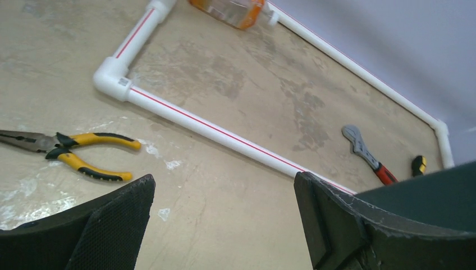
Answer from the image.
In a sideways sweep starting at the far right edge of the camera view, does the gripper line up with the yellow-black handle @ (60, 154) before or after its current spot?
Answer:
After.
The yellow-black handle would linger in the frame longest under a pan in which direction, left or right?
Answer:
Left.
